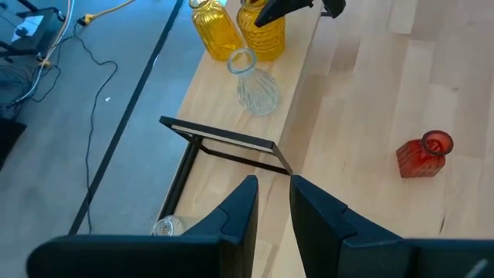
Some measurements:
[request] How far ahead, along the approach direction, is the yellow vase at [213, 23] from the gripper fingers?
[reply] Approximately 323 millimeters.
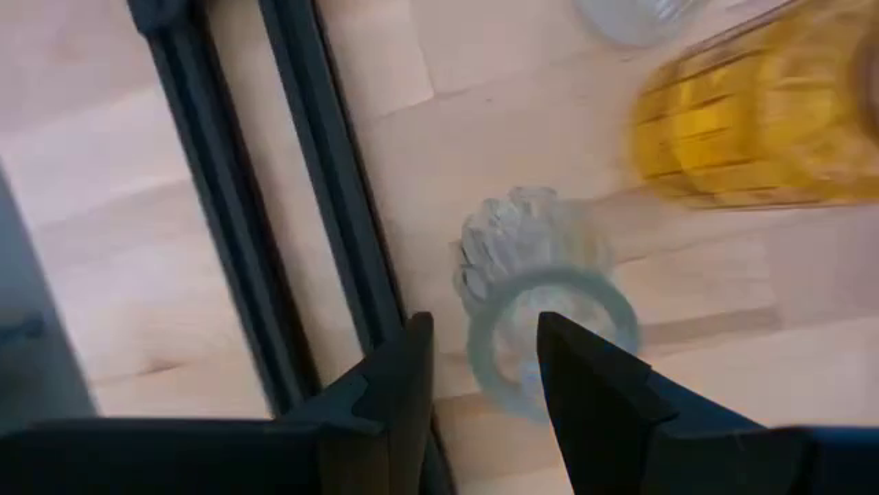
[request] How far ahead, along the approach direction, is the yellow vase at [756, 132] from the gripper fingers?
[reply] Approximately 20 millimeters.
